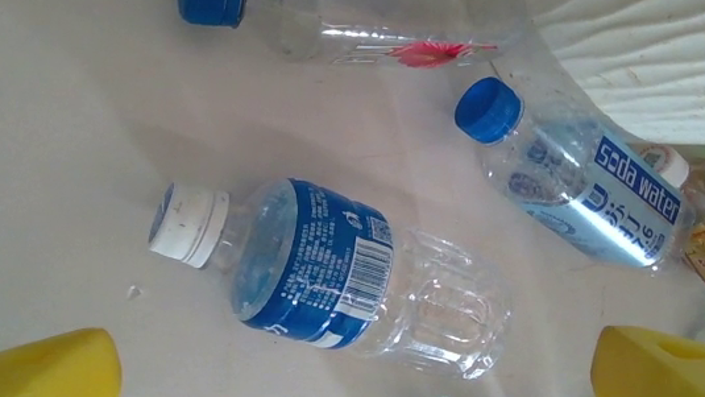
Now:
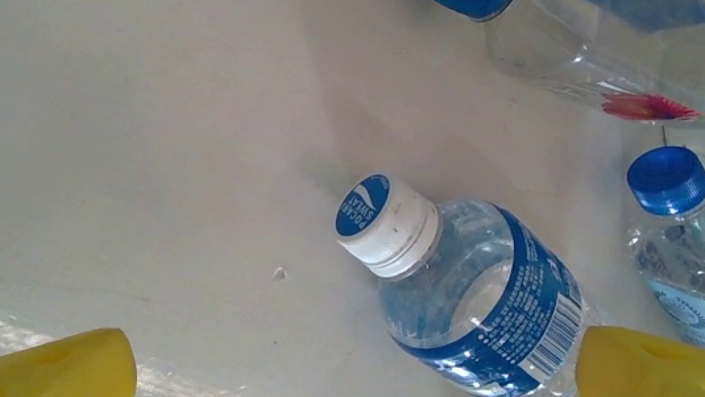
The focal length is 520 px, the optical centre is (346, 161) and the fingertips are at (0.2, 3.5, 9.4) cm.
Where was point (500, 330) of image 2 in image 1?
[298, 284]
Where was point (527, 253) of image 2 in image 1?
[313, 212]
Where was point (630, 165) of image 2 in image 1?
[456, 106]
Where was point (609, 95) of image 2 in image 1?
[390, 53]
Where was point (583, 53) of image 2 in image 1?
[324, 27]
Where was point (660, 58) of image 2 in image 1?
[406, 10]
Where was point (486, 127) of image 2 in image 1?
[299, 112]
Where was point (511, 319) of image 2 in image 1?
[307, 272]
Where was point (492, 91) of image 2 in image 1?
[294, 80]
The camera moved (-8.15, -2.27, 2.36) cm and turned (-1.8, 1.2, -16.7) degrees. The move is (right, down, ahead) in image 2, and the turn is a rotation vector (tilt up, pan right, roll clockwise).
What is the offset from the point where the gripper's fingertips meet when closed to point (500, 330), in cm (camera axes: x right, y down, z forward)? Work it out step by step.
Match in image 1: (298, 284)
Lens distortion: small
Without the rotation = (298, 284) rotated by (1.8, -1.2, 16.7) degrees = (257, 247)
Shift in x = 257 - 500 = -243 px
Pixels from centre = 257 - 346 = -89 px
Depth = (focal length × move right - pixels from centre × move ahead) / shift = (520 × (-8.15) - (-89) × 2.36) / (-243) = (-4238 - (-210.04)) / (-243) = -4027.96 / (-243) = 16.6 cm
Right of the camera = (x - centre x) × depth / focal length = (500 - 346) × 16.6 / 520 = 4.9 cm
Down from the camera = (y - centre y) × depth / focal length = (330 - 161) × 16.6 / 520 = 5.4 cm
Offset = (right, down, depth) - fingertips = (4.9, 5.4, 16.6) - (0.2, 3.5, 9.4) = (4.7, 1.9, 7.2) cm
Between the fingers? no
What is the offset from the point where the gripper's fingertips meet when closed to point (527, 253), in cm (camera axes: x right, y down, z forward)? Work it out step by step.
Match in image 1: (313, 212)
Lens distortion: small
Without the rotation = (313, 212) rotated by (1.8, -1.2, 16.7) degrees = (291, 183)
Shift in x = 291 - 527 = -236 px
Pixels from centre = 291 - 346 = -55 px
Depth = (focal length × move right - pixels from centre × move ahead) / shift = (520 × (-8.15) - (-55) × 2.36) / (-236) = (-4238 - (-129.8)) / (-236) = -4108.2 / (-236) = 17.4 cm
Right of the camera = (x - centre x) × depth / focal length = (527 - 346) × 17.4 / 520 = 6.1 cm
Down from the camera = (y - centre y) × depth / focal length = (253 - 161) × 17.4 / 520 = 3.1 cm
Offset = (right, down, depth) - fingertips = (6.1, 3.1, 17.4) - (0.2, 3.5, 9.4) = (5.9, -0.4, 8.0) cm
Between the fingers? no
